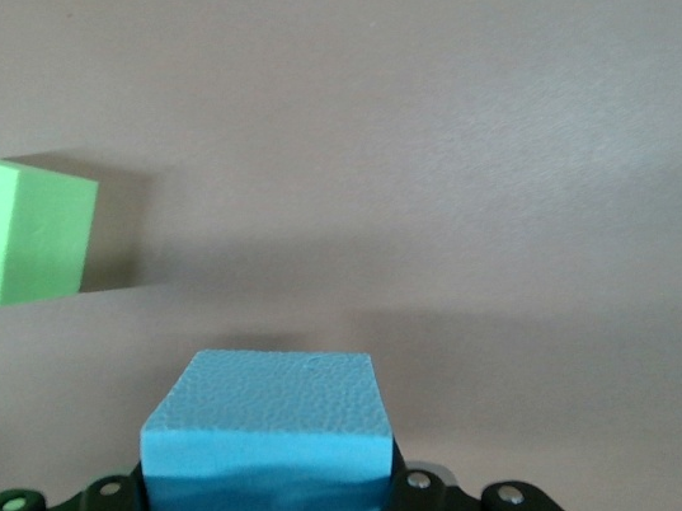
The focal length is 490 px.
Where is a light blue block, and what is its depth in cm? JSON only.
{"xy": [267, 448], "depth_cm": 11.5}
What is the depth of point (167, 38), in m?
0.243
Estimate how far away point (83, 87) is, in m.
0.251
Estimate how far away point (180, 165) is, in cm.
24.8
